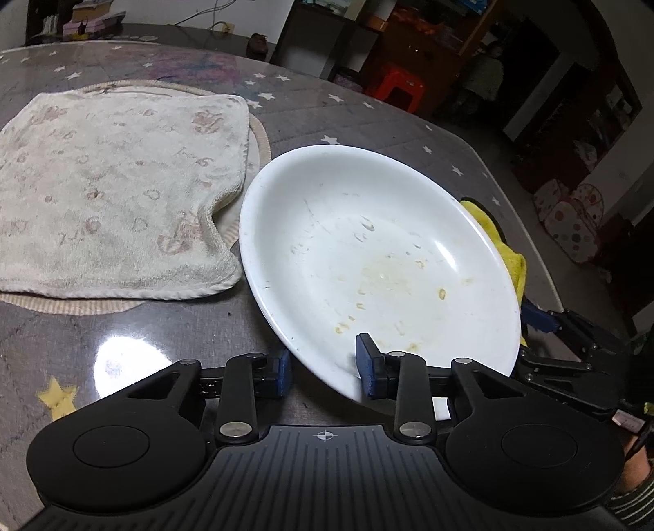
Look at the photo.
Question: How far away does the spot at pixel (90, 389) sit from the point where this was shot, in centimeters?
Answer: Estimated at 11.1 centimeters.

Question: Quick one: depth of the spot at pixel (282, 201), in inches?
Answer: It's about 7.9 inches away.

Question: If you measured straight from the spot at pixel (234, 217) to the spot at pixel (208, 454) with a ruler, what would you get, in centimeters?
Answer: Estimated: 18.3 centimeters.

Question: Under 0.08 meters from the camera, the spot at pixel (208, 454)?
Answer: Yes.

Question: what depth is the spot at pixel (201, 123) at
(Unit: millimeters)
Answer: Somewhere near 266 millimeters.

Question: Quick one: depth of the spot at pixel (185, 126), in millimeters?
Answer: 256 millimeters.

